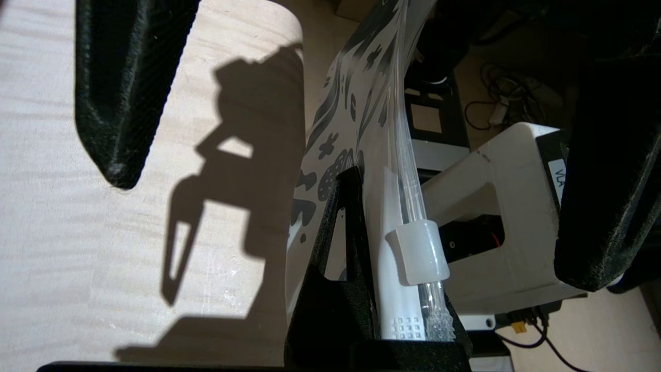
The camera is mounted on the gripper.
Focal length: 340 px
Q: From the camera, how far is the surface at x=185, y=291?
(A) 5.2 inches (B) 7.7 inches
A: B
Q: So how far away from us is the slider at x=418, y=250 in this picture?
(A) 2.6 inches (B) 4.7 inches
A: A
Q: From this vantage point, how far off is the surface at x=376, y=311?
(A) 1.4 inches (B) 2.7 inches (C) 0.4 inches (D) 0.8 inches
A: B
Q: Farther one, the surface at x=524, y=41 or the surface at x=564, y=325?
(A) the surface at x=524, y=41 (B) the surface at x=564, y=325
A: A
